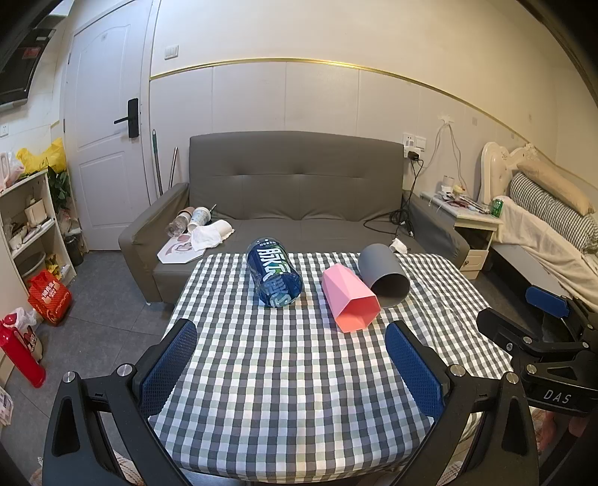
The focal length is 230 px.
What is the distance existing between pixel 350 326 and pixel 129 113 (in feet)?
5.061

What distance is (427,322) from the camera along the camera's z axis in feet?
1.003

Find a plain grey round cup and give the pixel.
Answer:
[383, 275]

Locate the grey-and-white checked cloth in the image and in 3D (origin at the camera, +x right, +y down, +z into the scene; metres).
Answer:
(284, 374), at (-0.007, 0.138, 0.245)

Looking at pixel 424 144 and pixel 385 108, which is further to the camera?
pixel 424 144

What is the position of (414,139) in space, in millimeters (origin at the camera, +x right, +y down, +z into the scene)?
(742, -699, 1100)

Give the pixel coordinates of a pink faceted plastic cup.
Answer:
(350, 301)

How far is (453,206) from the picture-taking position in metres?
1.035

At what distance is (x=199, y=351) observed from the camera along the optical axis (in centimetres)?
26.4

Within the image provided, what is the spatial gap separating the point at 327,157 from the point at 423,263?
0.803 metres

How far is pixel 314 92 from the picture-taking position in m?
0.980

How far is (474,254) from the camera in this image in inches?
43.80

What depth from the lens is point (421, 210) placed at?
99.4 centimetres

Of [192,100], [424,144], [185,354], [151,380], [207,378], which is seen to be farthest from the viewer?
[424,144]

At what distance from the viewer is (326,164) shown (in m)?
1.083

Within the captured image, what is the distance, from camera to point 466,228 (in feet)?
3.669

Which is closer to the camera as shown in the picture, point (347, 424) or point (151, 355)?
point (151, 355)

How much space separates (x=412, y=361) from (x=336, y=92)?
1.297 m

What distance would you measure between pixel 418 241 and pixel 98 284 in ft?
6.166

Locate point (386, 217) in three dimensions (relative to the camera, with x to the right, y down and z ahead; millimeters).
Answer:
(530, -214, 1186)

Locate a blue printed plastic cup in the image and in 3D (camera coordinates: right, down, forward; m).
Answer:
[275, 277], at (-0.021, 0.028, 0.312)
